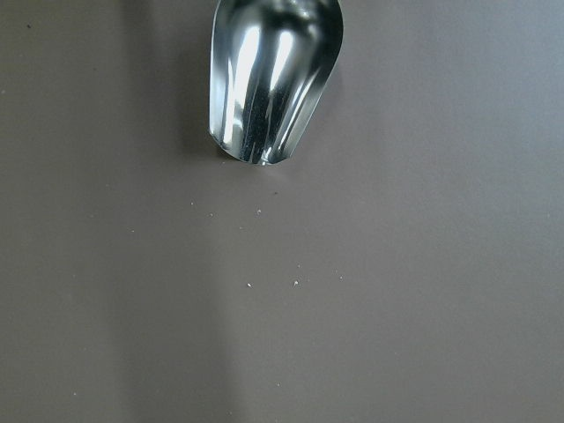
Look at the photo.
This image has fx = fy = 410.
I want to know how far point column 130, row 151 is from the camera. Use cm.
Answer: 33.7cm, roughly.
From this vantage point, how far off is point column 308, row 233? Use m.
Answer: Roughly 0.338m from the viewpoint.
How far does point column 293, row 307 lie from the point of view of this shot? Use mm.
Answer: Roughly 339mm.
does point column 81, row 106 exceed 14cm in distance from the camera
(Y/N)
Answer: Y
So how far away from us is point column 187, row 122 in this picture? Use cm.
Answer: Depth: 33.7cm.
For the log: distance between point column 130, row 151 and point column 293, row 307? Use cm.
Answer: It's about 18.7cm.
